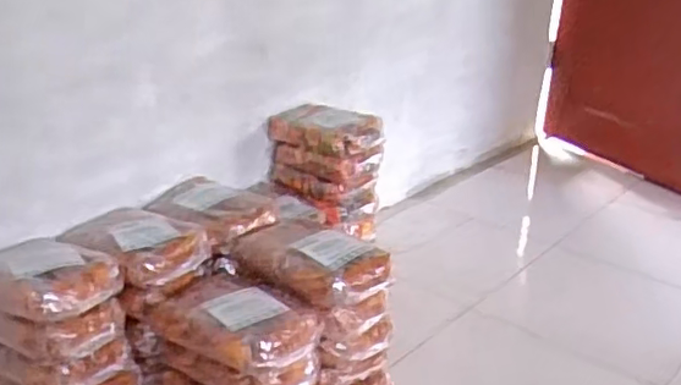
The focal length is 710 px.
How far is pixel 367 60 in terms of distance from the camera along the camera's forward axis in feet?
5.637

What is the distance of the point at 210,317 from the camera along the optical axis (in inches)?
39.52

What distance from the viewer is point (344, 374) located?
1.112 meters

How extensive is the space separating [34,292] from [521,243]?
6.568 ft

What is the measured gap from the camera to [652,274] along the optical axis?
1.732 meters

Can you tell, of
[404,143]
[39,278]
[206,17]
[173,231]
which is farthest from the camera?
[404,143]

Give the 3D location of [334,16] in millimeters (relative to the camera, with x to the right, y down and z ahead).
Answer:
(-14, -390, 1569)

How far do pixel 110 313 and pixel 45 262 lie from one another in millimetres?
119

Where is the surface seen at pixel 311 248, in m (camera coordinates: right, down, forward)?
(-0.046, 0.088, 1.106)

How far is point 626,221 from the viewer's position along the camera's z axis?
190.5 cm

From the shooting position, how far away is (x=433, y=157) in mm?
2063

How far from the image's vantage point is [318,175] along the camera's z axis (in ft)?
4.795

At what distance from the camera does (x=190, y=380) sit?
106.1cm

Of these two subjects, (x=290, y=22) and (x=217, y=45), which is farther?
(x=290, y=22)

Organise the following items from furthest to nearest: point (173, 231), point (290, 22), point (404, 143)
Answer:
1. point (404, 143)
2. point (290, 22)
3. point (173, 231)

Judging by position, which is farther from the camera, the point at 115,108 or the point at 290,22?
the point at 290,22

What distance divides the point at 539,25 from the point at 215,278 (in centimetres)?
166.1

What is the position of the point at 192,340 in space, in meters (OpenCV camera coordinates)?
(-0.212, 0.212, 1.014)

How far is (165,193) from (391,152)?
78.5 cm

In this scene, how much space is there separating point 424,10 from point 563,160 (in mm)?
908

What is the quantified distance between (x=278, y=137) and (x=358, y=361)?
22.47 inches

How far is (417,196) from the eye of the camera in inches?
79.24

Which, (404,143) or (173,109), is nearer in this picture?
(173,109)
